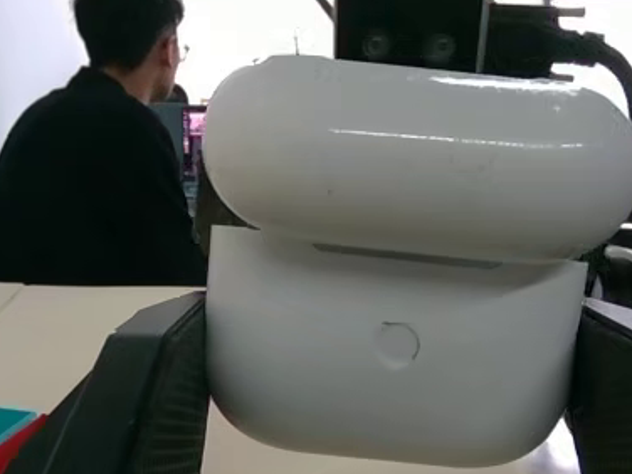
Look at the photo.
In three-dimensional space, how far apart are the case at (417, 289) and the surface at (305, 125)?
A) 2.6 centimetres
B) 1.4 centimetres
A)

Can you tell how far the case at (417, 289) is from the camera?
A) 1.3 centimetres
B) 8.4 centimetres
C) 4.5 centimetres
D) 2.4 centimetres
B)

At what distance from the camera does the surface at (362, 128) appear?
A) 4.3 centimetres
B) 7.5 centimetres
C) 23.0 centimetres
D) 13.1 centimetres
B)

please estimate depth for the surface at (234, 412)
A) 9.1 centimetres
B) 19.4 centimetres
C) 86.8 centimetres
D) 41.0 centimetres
A)

